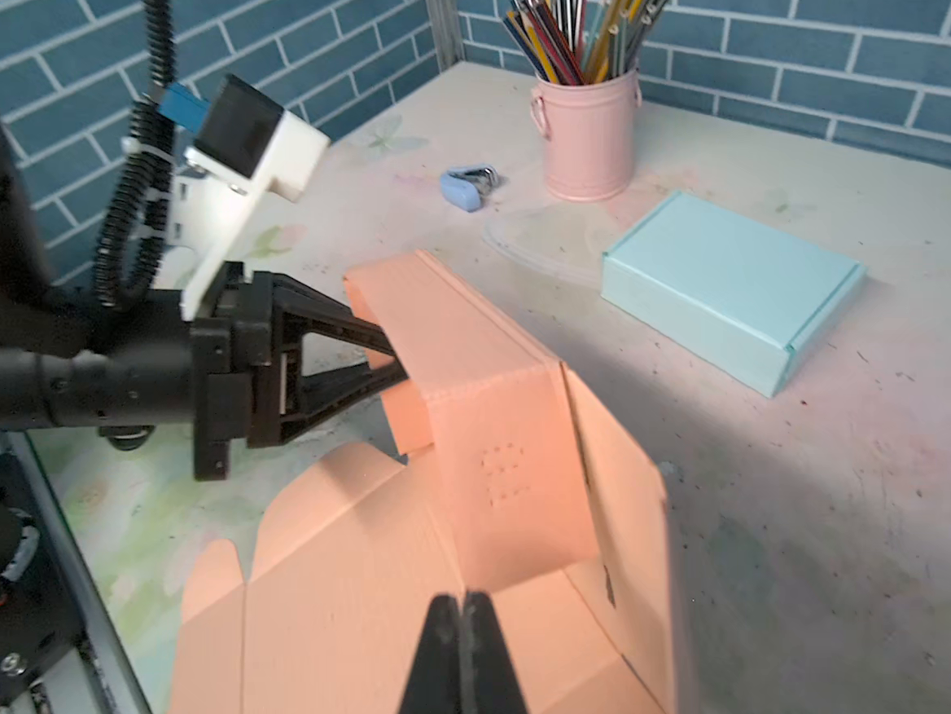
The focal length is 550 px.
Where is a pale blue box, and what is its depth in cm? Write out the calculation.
Pixel: (725, 282)
Endpoints: (637, 223), (821, 334)
Apparent size = √((821 - 637)² + (334 - 223)²) = 215 px
Actual size ≈ 15.3 cm
Distance = focal length × actual size / apparent size = 550 × 15.3 / 215 = 39.1 cm
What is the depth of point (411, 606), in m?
0.23
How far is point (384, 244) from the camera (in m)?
0.58
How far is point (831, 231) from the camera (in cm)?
47.8
